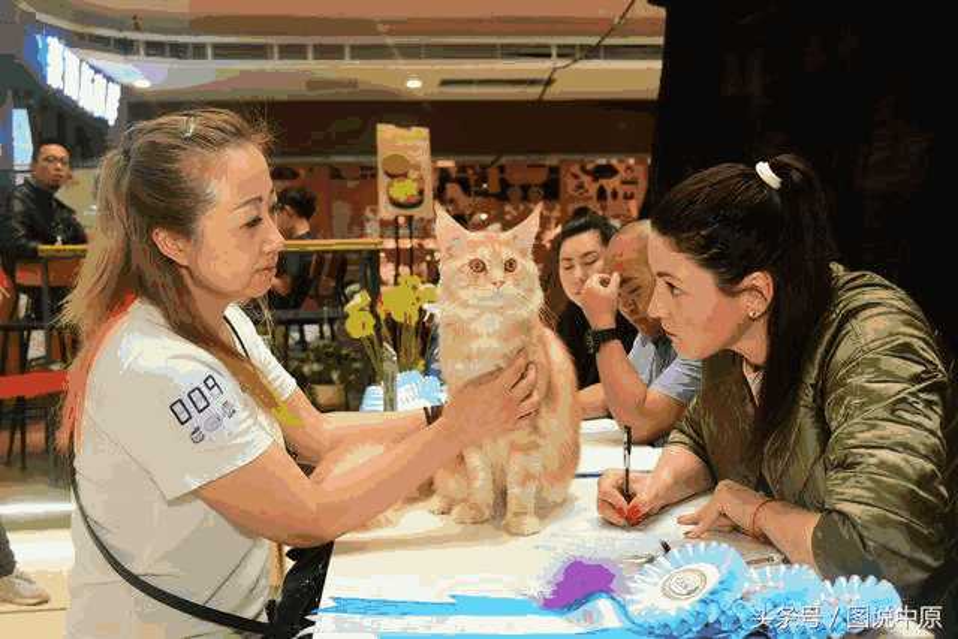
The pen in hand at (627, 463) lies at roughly 182.9 centimetres from the camera.
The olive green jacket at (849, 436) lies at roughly 150.7 centimetres from the camera.
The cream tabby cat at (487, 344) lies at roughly 170.0 centimetres from the camera.
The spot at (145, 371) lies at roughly 153.8 centimetres from the camera.
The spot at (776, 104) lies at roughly 259.6 centimetres from the camera.
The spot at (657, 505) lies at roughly 179.7 centimetres from the camera.
